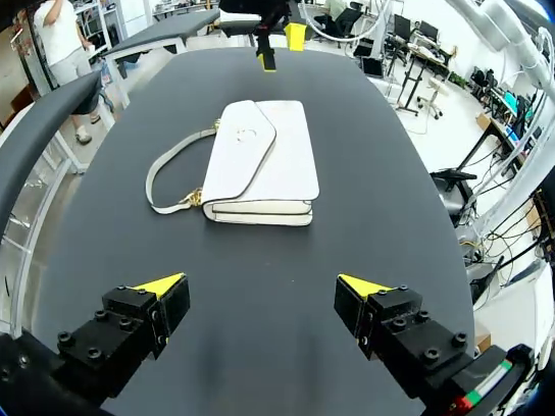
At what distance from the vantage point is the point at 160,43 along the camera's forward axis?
37.80 inches

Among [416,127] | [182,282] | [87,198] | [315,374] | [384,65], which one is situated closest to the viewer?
[182,282]

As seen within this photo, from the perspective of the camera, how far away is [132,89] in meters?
1.86

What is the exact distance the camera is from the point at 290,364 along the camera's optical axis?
0.19 meters

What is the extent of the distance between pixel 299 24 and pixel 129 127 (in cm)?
41.4

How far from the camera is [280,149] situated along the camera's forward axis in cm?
28.0

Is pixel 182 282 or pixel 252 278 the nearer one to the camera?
pixel 182 282

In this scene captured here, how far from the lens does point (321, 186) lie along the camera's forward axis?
32.5 centimetres

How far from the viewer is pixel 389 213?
0.31 m

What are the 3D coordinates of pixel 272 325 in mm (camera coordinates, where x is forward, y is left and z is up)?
(217, 3, -132)

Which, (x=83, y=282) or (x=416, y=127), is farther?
(x=416, y=127)

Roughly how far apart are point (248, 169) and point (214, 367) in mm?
236

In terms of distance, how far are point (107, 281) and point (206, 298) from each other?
0.15 meters

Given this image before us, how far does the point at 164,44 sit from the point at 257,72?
1.06m

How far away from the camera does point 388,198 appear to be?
0.32 m

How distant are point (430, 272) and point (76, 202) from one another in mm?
620

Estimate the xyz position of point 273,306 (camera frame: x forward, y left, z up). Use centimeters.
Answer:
(22.9, 0.3, -11.2)

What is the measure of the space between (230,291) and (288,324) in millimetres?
78

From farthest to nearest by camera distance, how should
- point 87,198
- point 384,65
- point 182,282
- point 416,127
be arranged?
1. point 416,127
2. point 384,65
3. point 87,198
4. point 182,282

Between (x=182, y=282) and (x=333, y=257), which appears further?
(x=333, y=257)

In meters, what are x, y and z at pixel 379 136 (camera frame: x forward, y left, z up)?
(0.409, -0.220, 0.152)

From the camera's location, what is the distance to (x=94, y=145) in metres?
1.36

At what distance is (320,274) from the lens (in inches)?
9.96
